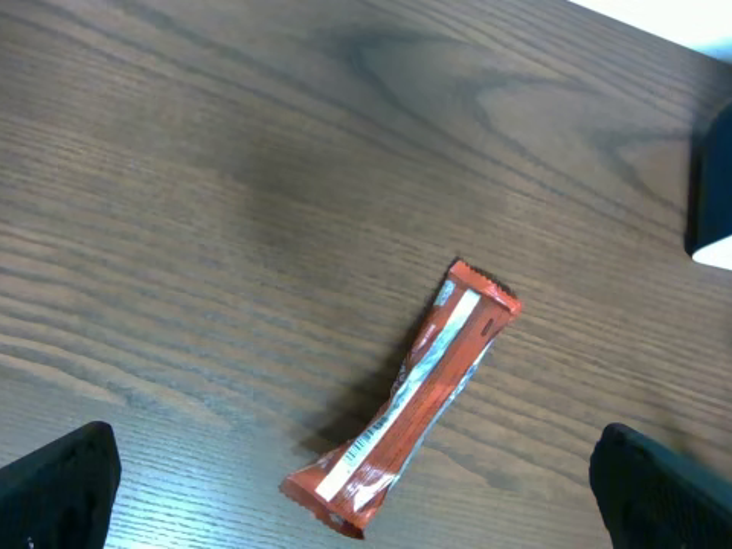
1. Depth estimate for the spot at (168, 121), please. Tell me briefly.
The estimated depth of the spot at (168, 121) from the camera is 29.8 centimetres.
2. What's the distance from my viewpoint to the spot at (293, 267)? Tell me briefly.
Looking through the camera, the spot at (293, 267) is about 30.2 centimetres away.
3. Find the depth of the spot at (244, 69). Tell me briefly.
The spot at (244, 69) has a depth from the camera of 31.2 centimetres.
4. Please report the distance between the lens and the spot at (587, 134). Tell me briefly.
In camera coordinates, the spot at (587, 134) has a depth of 35.9 centimetres.
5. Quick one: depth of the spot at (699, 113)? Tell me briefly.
Looking through the camera, the spot at (699, 113) is about 38.4 centimetres away.
